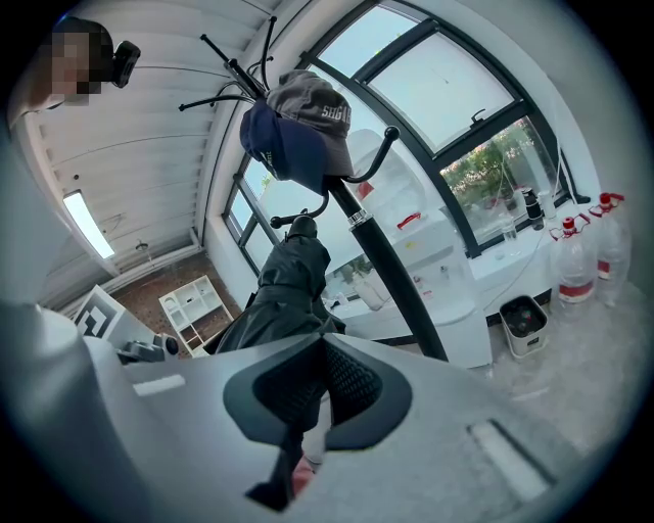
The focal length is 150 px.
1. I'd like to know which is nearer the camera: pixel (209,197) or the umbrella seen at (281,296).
the umbrella seen at (281,296)
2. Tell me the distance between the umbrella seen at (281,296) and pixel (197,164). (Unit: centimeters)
254 centimeters
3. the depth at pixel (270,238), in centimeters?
189 centimeters
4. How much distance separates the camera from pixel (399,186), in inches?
20 inches
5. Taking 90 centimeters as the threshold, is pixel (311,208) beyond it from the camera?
yes
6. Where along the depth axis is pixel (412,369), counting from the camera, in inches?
2 inches
